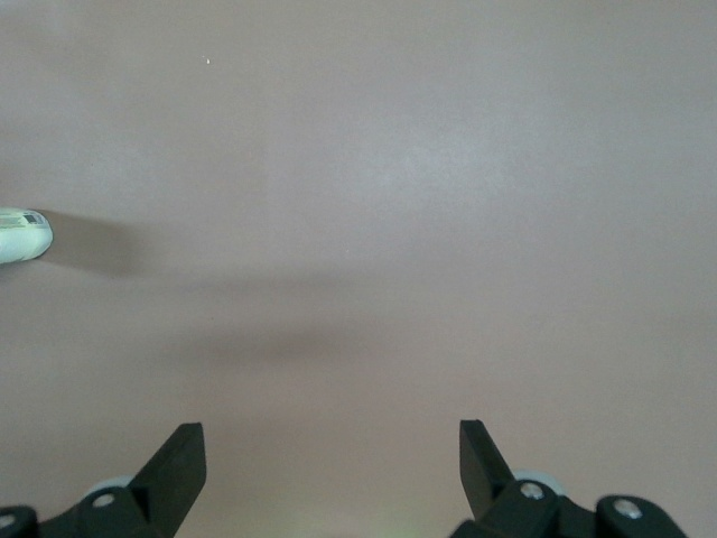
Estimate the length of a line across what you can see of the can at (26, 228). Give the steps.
Actual span ≈ 7.0 cm
Endpoints: (26, 210), (26, 260)
Apparent span = 260 - 210 = 50 px
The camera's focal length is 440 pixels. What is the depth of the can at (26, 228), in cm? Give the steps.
Distance = focal length · actual span / apparent span = 440 · 7.0 / 50 = 61.6 cm
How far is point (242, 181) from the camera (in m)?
0.617
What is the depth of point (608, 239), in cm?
62.6
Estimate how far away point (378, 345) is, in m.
0.652
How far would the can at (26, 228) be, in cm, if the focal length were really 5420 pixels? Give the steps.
Distance = focal length · actual span / apparent span = 5420 · 7.0 / 50 = 758.8 cm
